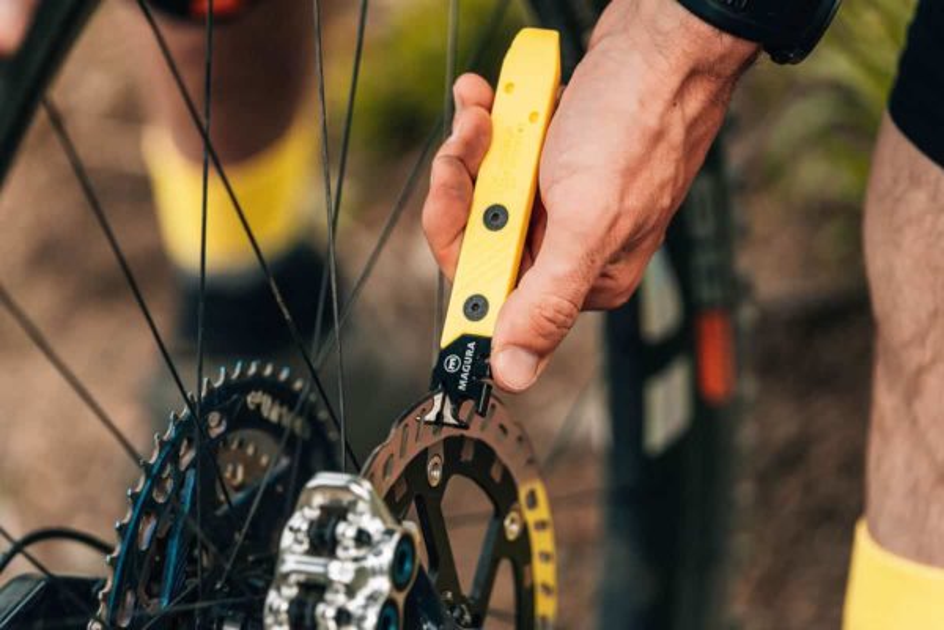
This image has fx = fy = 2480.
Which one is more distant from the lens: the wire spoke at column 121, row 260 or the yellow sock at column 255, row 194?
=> the yellow sock
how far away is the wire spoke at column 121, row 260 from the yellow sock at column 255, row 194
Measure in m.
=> ~0.50 m
